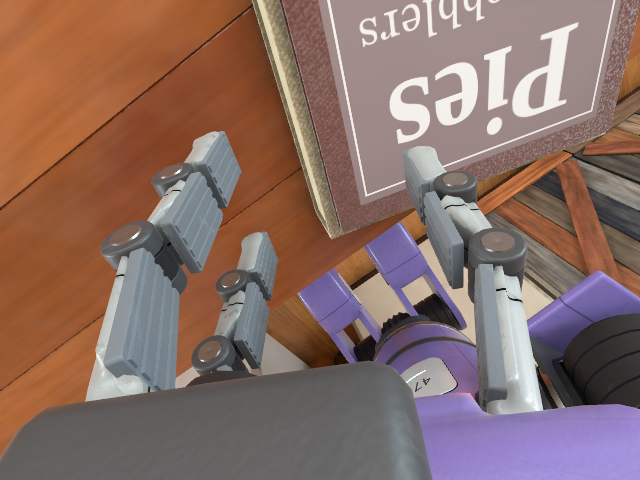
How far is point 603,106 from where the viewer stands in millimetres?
307

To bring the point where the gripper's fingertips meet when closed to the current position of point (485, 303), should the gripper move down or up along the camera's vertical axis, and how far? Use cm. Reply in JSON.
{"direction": "down", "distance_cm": 2.9}

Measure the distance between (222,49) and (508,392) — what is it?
0.274 meters

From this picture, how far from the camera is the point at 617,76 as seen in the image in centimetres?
29.5

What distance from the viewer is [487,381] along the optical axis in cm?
7.3

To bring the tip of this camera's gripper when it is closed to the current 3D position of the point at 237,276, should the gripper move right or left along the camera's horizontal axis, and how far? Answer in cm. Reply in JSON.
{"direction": "left", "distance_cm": 4.0}

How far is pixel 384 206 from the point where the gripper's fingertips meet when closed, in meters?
0.153

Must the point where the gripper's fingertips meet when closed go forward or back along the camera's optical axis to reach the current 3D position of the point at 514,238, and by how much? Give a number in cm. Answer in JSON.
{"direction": "back", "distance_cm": 5.4}

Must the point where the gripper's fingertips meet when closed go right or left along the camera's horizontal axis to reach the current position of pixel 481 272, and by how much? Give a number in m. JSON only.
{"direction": "right", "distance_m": 0.039}

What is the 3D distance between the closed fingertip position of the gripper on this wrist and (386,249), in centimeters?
66.8

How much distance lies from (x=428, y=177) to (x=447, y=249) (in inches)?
1.44

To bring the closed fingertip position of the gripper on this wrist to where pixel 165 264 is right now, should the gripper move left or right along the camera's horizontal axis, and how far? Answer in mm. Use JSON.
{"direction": "left", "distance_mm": 47}

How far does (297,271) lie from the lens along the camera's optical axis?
38.9 centimetres

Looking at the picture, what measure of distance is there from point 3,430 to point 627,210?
1.595 meters

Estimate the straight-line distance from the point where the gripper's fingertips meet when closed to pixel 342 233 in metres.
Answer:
0.163

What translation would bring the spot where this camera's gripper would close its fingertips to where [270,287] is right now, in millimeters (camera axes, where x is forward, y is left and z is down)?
(19, 27, 36)

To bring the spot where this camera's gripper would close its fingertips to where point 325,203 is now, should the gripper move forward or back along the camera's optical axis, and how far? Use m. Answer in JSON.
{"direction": "forward", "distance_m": 0.141}

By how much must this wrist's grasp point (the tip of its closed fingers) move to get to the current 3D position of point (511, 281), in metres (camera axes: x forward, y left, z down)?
(-0.058, -0.047, 0.024)

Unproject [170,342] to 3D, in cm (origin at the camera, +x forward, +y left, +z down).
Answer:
(8.6, 3.6, 2.4)

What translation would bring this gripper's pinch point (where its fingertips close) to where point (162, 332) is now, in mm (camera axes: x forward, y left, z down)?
(-71, 40, 34)
